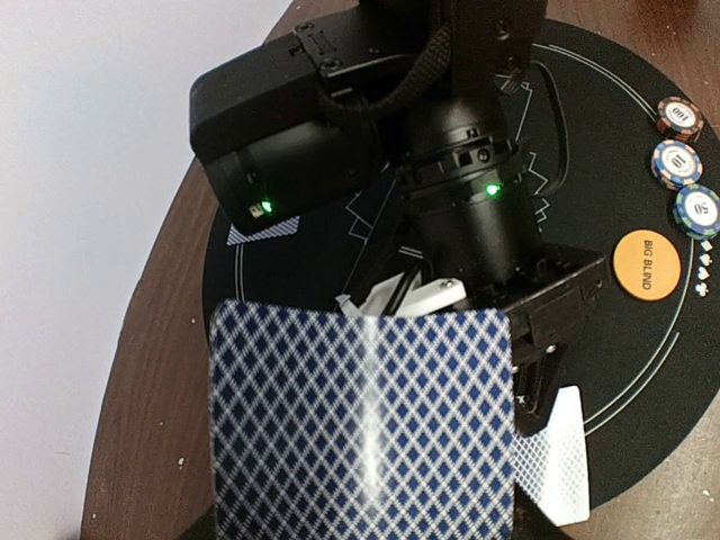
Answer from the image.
In this picture, how far from the camera is the surface at (221,216) (millimeters)? Just the number. 378
Please give distance of the surface at (109,375) from the surface at (221,216). In millimeters, please. Just the number. 248
What's nearer the camera in this picture, the surface at (431,165) or the surface at (483,424)? surface at (483,424)
How far from the camera would you say the surface at (109,375) is (millimeters)? Just the number. 385
Please tell me the depth of the surface at (503,471) as seen from the camera. In millimeters, please. Just the number. 63
So how far away from us is the surface at (466,416) in this picture (millimeters)? Just the number. 66
